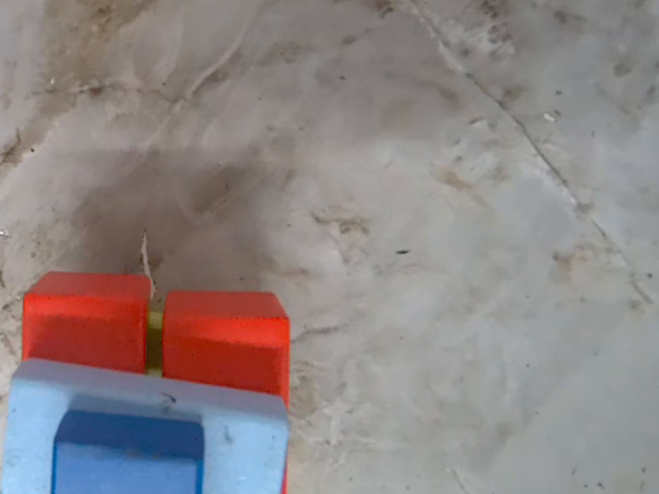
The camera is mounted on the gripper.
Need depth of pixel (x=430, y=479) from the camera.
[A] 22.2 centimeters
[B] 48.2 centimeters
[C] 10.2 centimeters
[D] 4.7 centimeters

[A]

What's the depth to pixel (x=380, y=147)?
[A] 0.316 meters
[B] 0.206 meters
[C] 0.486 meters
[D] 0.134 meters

[B]

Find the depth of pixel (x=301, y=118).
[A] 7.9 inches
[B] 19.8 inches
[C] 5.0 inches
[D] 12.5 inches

[A]

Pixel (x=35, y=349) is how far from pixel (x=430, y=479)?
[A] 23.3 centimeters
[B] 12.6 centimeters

[B]

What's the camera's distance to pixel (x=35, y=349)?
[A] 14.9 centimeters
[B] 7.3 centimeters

[A]

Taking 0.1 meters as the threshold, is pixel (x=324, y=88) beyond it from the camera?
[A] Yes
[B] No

[A]

